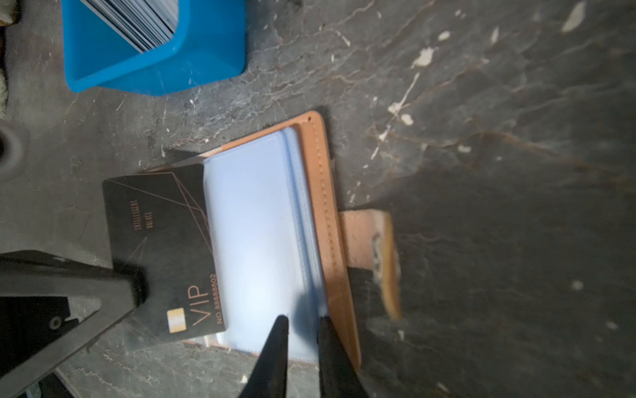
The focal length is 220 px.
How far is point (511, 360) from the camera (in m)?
0.073
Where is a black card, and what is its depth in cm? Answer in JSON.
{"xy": [161, 248], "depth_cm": 12.1}
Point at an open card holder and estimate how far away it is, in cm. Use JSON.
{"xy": [330, 213], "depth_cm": 9.5}
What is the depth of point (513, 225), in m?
0.071
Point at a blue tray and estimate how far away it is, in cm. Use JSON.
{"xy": [206, 55], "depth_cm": 9.3}
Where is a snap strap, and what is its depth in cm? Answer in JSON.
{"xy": [361, 237], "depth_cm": 9.3}
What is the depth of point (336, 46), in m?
0.093
